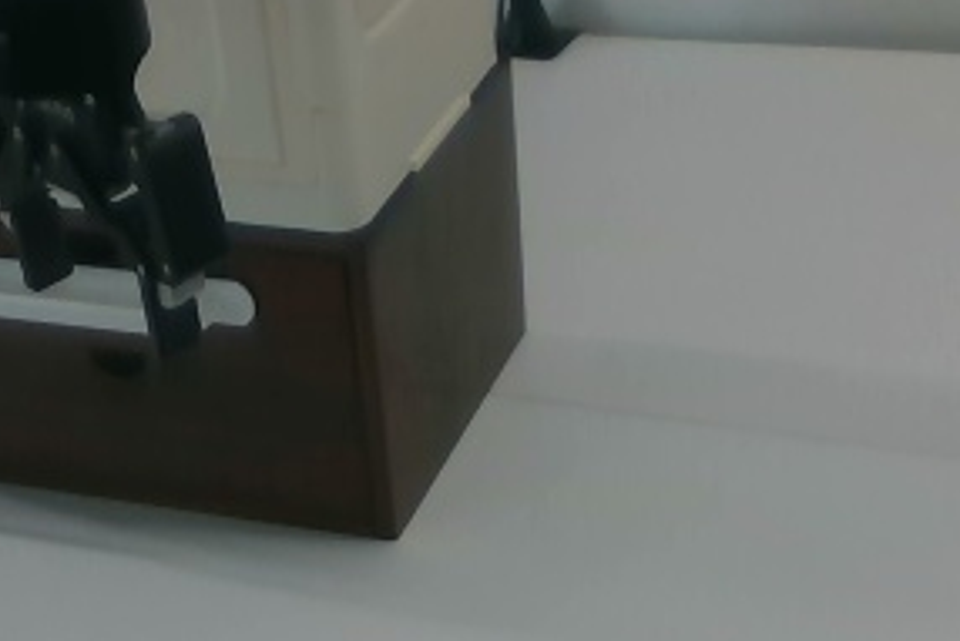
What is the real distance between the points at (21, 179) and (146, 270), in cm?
8.3
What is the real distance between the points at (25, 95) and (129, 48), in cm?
4.3
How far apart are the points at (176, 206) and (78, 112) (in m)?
0.055
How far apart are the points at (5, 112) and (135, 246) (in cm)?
8.6
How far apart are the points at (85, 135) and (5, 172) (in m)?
0.065
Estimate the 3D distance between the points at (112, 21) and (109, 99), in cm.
2.9
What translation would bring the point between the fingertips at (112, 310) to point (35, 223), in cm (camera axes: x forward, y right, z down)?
1.2, -3.4, -3.8
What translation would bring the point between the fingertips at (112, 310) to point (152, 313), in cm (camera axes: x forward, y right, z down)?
-4.9, 1.9, 0.5
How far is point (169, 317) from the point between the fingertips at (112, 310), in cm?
5.6
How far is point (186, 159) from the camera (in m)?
0.759
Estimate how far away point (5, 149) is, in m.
0.822
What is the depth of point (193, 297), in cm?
80.3
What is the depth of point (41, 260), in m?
0.876
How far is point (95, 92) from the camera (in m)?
0.762
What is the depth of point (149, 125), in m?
0.758
